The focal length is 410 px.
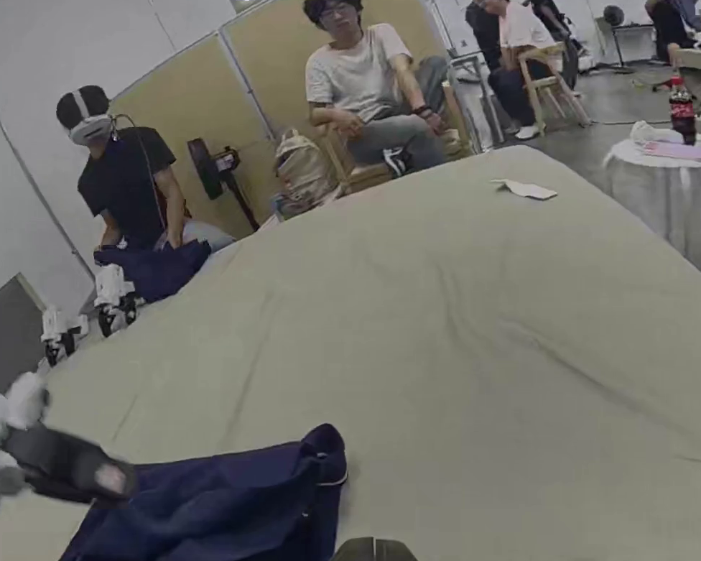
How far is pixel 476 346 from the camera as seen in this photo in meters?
0.41

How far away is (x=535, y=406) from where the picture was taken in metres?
0.31

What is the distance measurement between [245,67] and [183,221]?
0.99 meters

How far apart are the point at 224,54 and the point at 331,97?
75.5cm

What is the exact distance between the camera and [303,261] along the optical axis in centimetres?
85.3

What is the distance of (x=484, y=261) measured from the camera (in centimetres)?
55.7

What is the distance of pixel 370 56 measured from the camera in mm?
1640

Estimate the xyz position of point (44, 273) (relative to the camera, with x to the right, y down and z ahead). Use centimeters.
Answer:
(-149.1, -11.8, 166.7)

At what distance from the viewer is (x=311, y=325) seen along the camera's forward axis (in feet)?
1.94

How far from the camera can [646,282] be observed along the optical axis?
1.269 feet

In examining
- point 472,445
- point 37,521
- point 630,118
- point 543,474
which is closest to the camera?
point 543,474

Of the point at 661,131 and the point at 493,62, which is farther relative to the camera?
the point at 493,62

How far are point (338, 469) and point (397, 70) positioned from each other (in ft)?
5.36

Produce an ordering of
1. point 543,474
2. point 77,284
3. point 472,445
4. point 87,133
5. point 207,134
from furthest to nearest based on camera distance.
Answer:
1. point 207,134
2. point 77,284
3. point 87,133
4. point 472,445
5. point 543,474

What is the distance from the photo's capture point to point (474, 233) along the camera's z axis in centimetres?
65.4

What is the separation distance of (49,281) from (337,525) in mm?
2041

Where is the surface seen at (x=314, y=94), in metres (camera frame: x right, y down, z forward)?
(-0.162, -0.829, 1.716)

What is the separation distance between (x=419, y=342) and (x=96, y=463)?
1.146ft

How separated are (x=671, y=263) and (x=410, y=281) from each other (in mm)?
354

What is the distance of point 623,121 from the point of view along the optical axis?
273.4cm

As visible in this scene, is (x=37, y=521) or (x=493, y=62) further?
(x=493, y=62)

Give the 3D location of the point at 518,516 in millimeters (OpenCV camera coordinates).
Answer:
(116, 157, 231)
